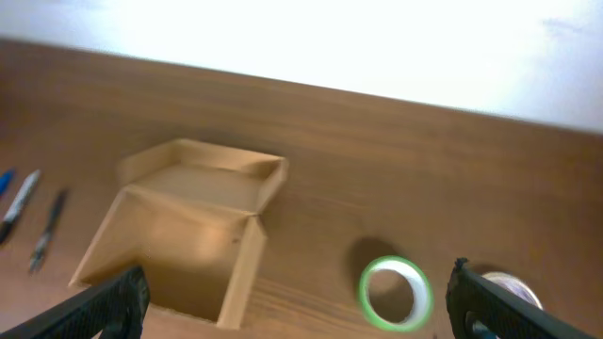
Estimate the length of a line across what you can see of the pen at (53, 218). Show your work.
Physical span ~ 14.0 cm
Edges: (31, 272), (65, 189)
Span in pixels = sqrt((65 - 31)**2 + (272 - 189)**2) = 90 px
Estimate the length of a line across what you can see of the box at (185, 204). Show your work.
Physical span ~ 26.6 cm
Edges: (154, 306), (204, 143)
Span in pixels = sqrt((204 - 154)**2 + (306 - 143)**2) = 170 px
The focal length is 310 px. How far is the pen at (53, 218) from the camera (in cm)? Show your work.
Distance from the camera = focal length * physical span / span in pixels = 310 * 14.0 / 90 = 48.2 cm
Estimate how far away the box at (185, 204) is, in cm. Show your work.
Distance from the camera = focal length * physical span / span in pixels = 310 * 26.6 / 170 = 48.5 cm
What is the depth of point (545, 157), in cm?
52.4
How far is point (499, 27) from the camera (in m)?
0.431
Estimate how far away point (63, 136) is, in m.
0.591
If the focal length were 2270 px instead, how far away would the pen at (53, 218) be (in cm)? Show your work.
Distance from the camera = focal length * physical span / span in pixels = 2270 * 14.0 / 90 = 353.1 cm
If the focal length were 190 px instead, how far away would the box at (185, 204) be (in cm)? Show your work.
Distance from the camera = focal length * physical span / span in pixels = 190 * 26.6 / 170 = 29.7 cm
